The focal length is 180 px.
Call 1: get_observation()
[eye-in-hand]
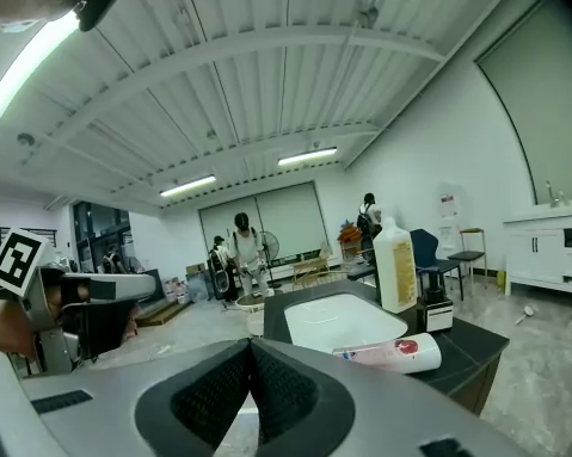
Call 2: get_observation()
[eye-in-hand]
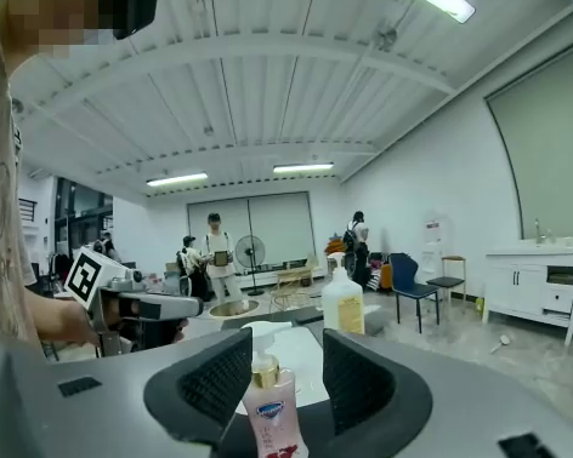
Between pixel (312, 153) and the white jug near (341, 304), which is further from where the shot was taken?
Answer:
pixel (312, 153)
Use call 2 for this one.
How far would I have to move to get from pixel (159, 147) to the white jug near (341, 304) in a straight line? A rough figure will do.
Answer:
350 centimeters
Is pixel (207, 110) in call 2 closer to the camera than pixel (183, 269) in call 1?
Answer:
yes
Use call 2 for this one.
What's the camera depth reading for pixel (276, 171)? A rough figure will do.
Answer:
361 centimeters
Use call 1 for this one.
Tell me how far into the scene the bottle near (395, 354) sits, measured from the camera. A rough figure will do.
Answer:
25 centimeters
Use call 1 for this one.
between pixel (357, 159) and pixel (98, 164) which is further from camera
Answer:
pixel (357, 159)
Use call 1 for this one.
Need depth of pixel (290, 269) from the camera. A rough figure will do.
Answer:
498 centimeters
